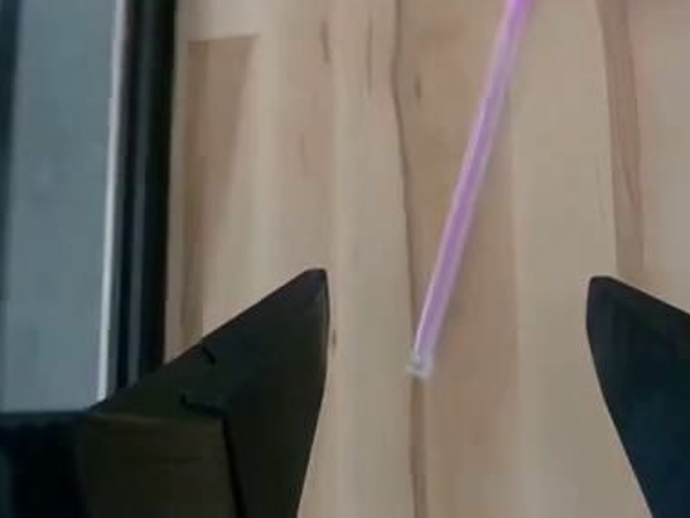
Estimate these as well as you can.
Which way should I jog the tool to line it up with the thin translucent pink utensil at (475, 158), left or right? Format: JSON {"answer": "right"}
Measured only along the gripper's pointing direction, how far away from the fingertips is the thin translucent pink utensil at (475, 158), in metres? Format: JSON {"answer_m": 0.169}
